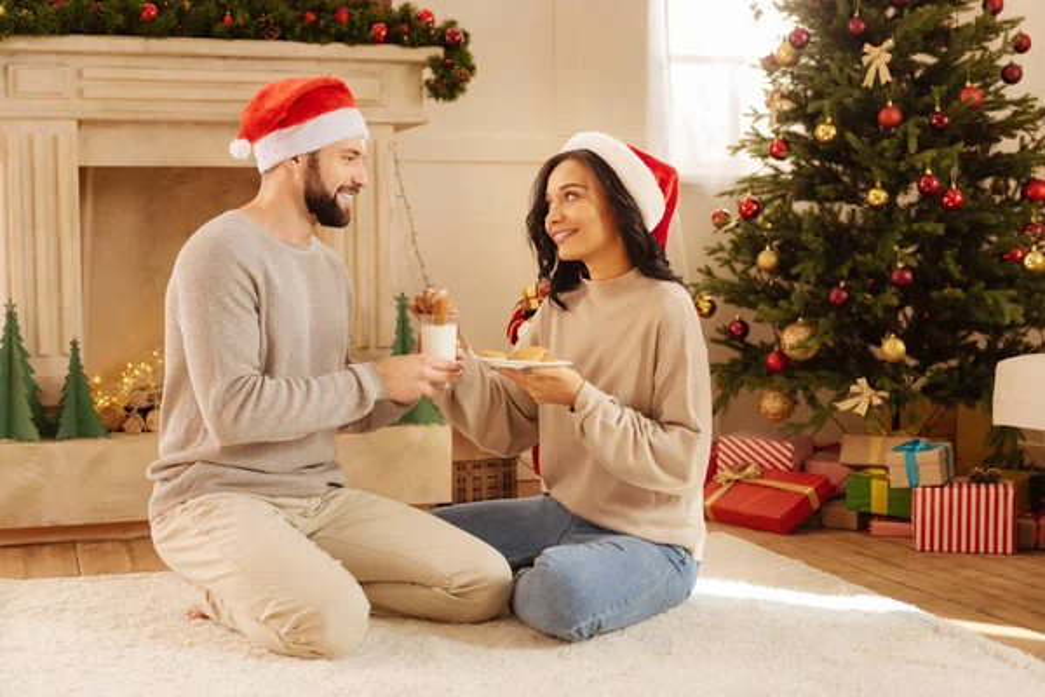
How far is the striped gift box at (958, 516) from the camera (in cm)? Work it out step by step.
Edges: (911, 516), (1017, 516)
Real size ≈ 29.1 cm
Size in pixels = 1017 - 911 = 106 px
Focal length ≈ 1290 px
Depth = focal length × real size / size in pixels = 1290 × 29.1 / 106 = 354.1 cm
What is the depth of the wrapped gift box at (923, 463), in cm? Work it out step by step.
Edges: (885, 463), (953, 463)
Real size ≈ 19.4 cm
Size in pixels = 953 - 885 = 68 px
Depth = focal length × real size / size in pixels = 1290 × 19.4 / 68 = 368.0 cm
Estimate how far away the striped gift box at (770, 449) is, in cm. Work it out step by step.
Edges: (715, 450), (812, 452)
Real size ≈ 31.5 cm
Size in pixels = √((812 - 715)² + (452 - 450)²) = 97 px
Depth = focal length × real size / size in pixels = 1290 × 31.5 / 97 = 418.9 cm
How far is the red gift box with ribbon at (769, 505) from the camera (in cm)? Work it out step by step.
Edges: (704, 488), (827, 500)
Real size ≈ 37.6 cm
Size in pixels = √((827 - 704)² + (500 - 488)²) = 124 px
Depth = focal length × real size / size in pixels = 1290 × 37.6 / 124 = 391.2 cm
